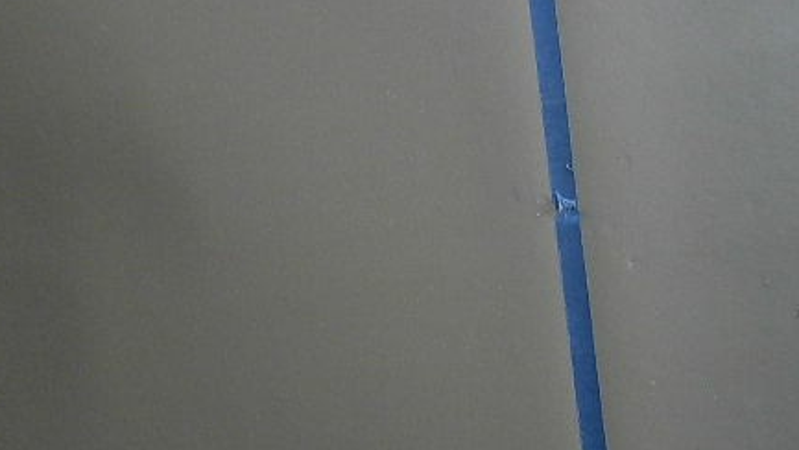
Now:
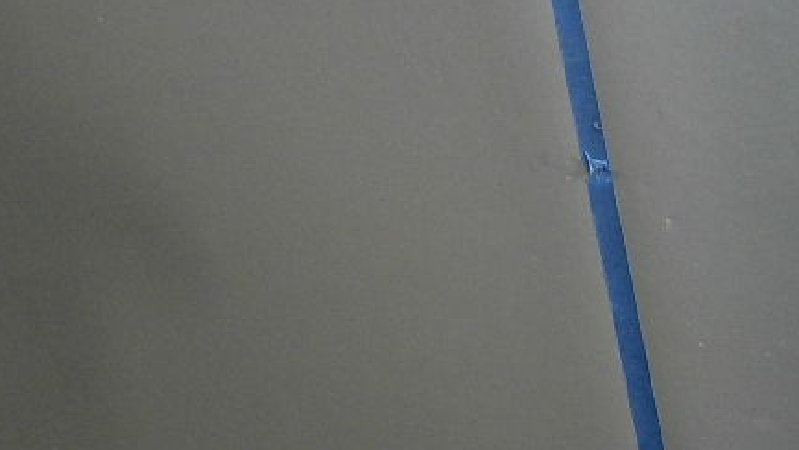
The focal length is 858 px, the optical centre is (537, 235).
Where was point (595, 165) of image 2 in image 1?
[564, 203]
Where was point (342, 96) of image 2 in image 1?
[328, 119]
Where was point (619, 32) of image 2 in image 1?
[596, 80]
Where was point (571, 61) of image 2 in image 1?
[548, 104]
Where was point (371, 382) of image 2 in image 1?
[333, 395]
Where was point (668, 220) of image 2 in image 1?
[630, 262]
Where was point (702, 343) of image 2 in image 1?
[653, 382]
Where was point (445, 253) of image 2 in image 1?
[414, 276]
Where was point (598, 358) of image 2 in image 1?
[553, 389]
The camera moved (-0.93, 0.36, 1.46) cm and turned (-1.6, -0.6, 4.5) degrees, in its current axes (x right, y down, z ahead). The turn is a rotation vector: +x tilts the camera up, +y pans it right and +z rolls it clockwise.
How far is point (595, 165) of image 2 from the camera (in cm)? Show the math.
In image 1: (564, 203)
Lens distortion: small
Corrected for the turn = (564, 203) rotated by (1.6, 0.6, -4.5) degrees = (569, 177)
Shift in x = 569 - 595 = -26 px
Pixels from centre = 569 - 537 = 32 px
Depth = (focal length * move right - pixels from centre * move ahead) / shift = (858 * (-0.93) - 32 * 1.46) / (-26) = (-797.94 - 46.72) / (-26) = -844.66 / (-26) = 32.5 cm
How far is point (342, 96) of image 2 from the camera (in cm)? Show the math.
In image 1: (328, 119)
Lens distortion: small
Corrected for the turn = (328, 119) rotated by (1.6, 0.6, -4.5) degrees = (327, 111)
Shift in x = 327 - 342 = -15 px
Pixels from centre = 327 - 537 = -210 px
Depth = (focal length * move right - pixels from centre * move ahead) / shift = (858 * (-0.93) - (-210) * 1.46) / (-15) = (-797.94 - (-306.6)) / (-15) = -491.34 / (-15) = 32.8 cm
